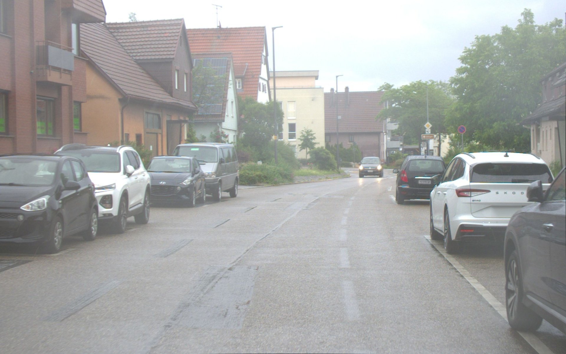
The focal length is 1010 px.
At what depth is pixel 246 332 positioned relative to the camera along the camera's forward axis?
29.8 ft

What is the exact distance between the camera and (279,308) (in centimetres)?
1048

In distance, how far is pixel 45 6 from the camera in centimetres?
3300

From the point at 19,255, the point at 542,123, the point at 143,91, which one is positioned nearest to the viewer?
the point at 19,255

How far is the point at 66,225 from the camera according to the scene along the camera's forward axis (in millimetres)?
15286

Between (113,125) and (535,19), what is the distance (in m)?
29.1

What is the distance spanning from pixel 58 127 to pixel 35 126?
2.81m

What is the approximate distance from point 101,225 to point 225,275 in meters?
4.94

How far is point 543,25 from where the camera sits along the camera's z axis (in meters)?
59.8

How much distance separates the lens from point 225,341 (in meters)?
8.58

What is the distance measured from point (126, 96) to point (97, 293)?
32.1 metres

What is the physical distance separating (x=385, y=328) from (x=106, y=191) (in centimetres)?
1008

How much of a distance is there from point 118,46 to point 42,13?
18.2 meters

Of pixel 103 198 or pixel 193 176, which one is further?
pixel 193 176

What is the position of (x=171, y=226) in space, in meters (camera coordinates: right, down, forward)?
(-2.38, 1.14, 21.90)

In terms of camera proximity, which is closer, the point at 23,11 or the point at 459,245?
the point at 459,245

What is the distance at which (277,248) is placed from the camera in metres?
17.3

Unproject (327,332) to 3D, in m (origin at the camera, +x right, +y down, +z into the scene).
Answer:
(0.41, 1.40, 8.98)

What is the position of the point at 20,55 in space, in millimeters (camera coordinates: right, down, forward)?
(-7947, -3567, 30832)

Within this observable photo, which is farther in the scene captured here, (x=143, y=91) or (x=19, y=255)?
(x=143, y=91)

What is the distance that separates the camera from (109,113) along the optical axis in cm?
4294

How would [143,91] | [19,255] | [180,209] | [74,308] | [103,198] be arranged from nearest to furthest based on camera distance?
1. [74,308]
2. [19,255]
3. [103,198]
4. [180,209]
5. [143,91]

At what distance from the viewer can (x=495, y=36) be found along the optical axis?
59.2 meters
